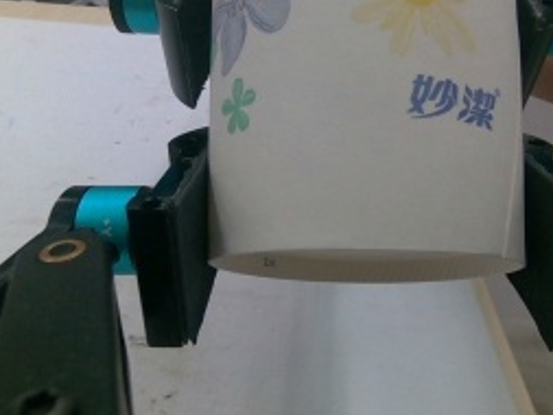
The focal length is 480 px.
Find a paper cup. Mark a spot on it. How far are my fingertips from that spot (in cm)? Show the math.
Where the fingertips would meet: at (353, 188), depth ≈ 11.4 cm
Paper cup: at (366, 90), depth ≈ 6.0 cm
Forward = object depth - fingertip depth = 6.0 - 11.4 = -5.4 cm
Right of the fingertips ≈ -0.3 cm
Down from the fingertips ≈ -1.6 cm
Distance = √(forward² + right² + down²) = √((-5.4)² + (-0.3)² + (-1.6)²) = 5.6 cm
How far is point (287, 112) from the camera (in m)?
0.06
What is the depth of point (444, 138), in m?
0.06
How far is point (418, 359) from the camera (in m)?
0.21
